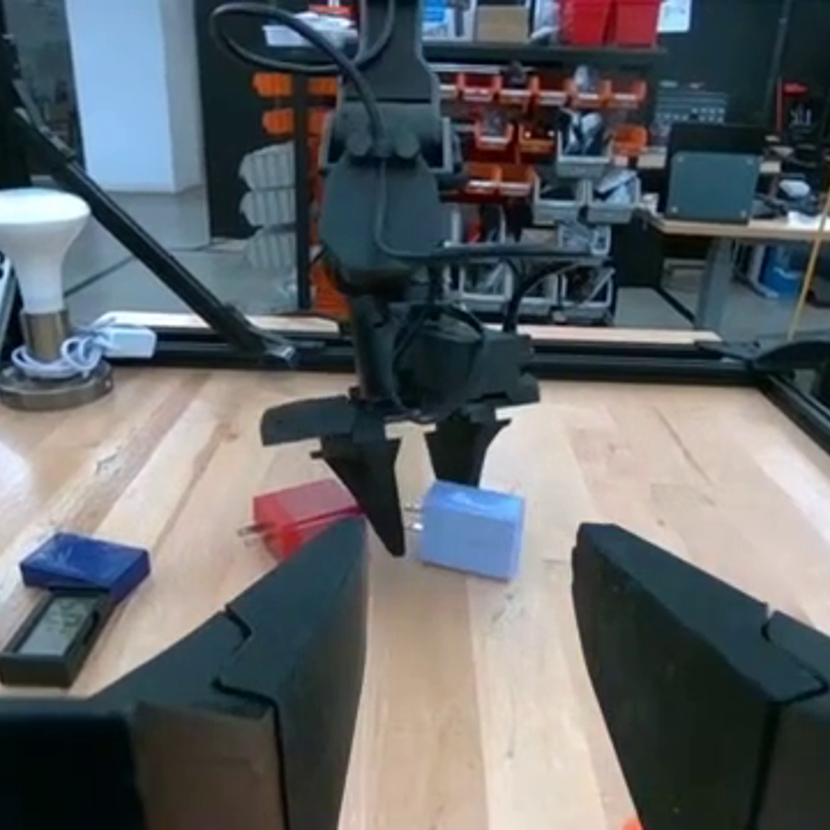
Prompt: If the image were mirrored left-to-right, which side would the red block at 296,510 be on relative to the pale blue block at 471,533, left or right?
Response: right

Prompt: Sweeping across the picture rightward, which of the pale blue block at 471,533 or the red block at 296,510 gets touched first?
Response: the red block

